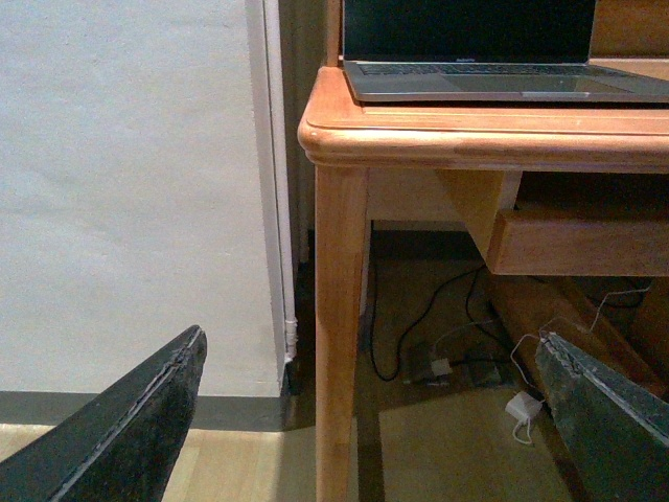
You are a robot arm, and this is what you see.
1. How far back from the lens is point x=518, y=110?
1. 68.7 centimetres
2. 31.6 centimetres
2. 31.6 centimetres
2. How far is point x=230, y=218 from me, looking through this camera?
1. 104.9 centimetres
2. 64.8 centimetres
2. 64.8 centimetres
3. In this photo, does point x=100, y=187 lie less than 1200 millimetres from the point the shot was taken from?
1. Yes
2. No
1. Yes
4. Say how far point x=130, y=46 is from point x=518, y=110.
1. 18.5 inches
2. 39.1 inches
1. 18.5 inches
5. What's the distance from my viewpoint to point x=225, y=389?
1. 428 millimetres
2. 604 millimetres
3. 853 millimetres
3. 853 millimetres
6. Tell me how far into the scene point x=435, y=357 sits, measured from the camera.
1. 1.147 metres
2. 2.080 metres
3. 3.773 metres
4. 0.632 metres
1. 1.147 metres
